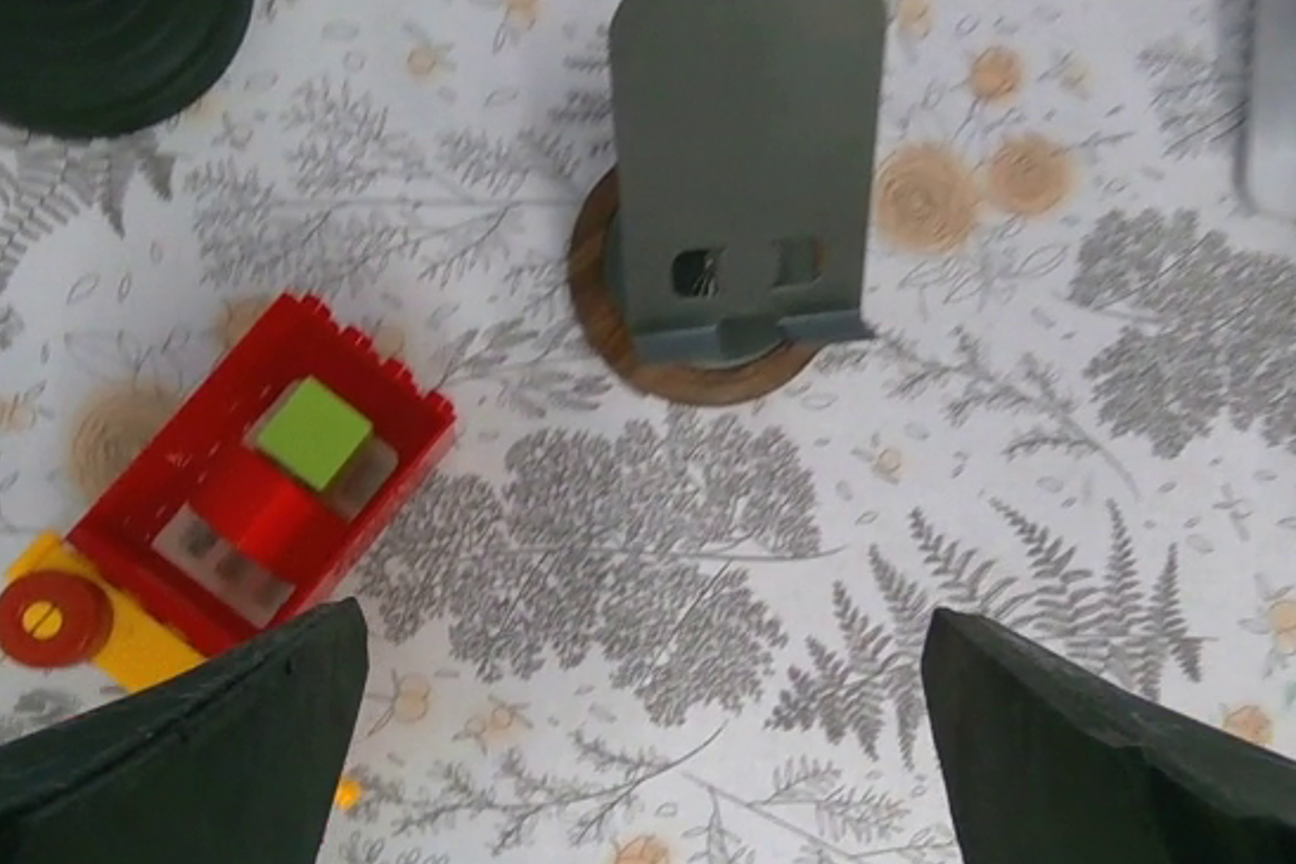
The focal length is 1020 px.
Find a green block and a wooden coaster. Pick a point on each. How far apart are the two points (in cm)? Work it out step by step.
Green block: pixel (311, 439), depth: about 30.7 cm
Wooden coaster: pixel (688, 384), depth: about 34.4 cm
Gap in the image plane: about 11.7 cm
Depth gap = 34.4 - 30.7 = 3.7 cm
Total distance = sqrt(gap in the image plane^2 + depth gap^2) = sqrt(11.7^2 + 3.7^2) = 12.3 cm
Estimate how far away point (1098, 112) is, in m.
0.367
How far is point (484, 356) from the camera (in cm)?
34.3
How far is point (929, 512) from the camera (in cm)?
35.4
